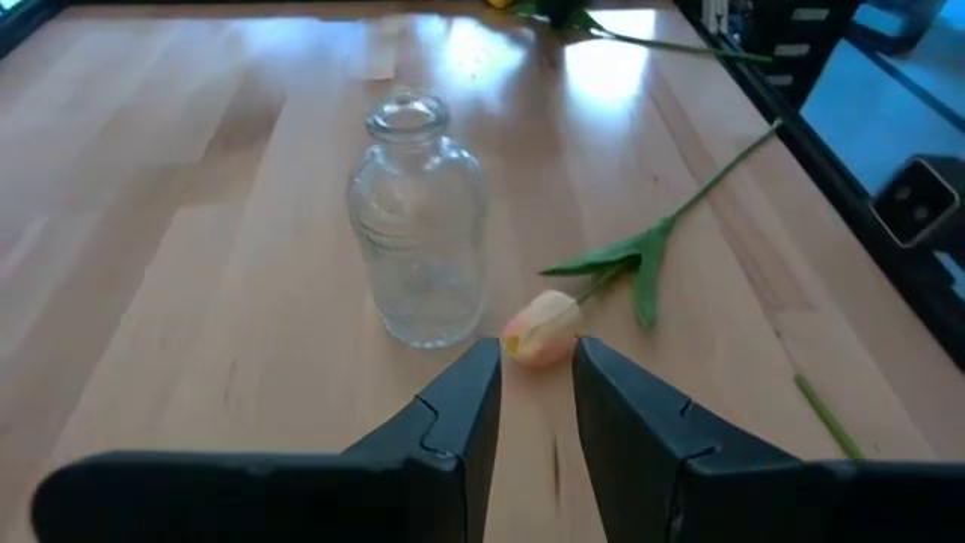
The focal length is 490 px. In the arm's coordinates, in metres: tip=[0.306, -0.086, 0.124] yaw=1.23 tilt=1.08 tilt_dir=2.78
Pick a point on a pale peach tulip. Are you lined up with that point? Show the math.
Pale peach tulip: at (539, 326)
Going straight down, the gripper lands at: (501, 540)
Gap right in the picture ≈ 0.020 m
Gap up in the picture ≈ 0.094 m
Picture right, in the arm's axes = (cos(yaw), sin(yaw)) = (cos(1.23), sin(1.23)) = (0.334, 0.942)
Picture up, in the arm's axes = (-sin(yaw), cos(yaw)) = (-0.942, 0.334)
Move = gap right × picture right + gap up × picture up = 0.020 × (0.334, 0.942) + 0.094 × (-0.942, 0.334) = (-0.082, 0.050) m
Target = tip + move = (0.306, -0.086) + (-0.082, 0.050) = (0.224, -0.036) m
Distance to move = √((-0.082)² + 0.050²) = 0.096 m
Lined up (within 0.02 m)? 0.096 ≥ 0.02, so no
